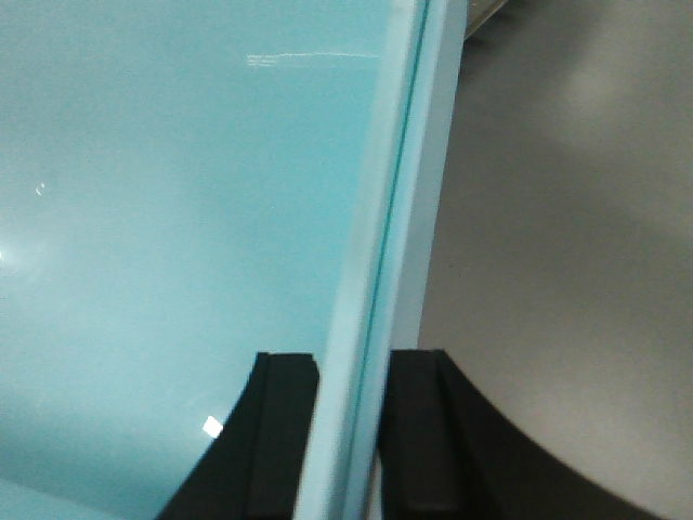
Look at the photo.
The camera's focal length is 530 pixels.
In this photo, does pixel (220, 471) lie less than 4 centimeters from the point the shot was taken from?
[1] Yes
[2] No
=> 2
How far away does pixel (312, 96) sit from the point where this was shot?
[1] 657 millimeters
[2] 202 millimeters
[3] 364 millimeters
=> 2
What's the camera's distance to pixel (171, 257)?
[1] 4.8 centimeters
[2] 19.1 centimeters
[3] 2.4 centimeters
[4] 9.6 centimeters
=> 2
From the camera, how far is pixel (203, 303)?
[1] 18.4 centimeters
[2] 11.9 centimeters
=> 1
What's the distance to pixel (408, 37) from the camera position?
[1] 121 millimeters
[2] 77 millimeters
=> 1
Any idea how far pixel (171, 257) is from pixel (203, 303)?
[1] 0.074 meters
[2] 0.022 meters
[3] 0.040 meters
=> 2
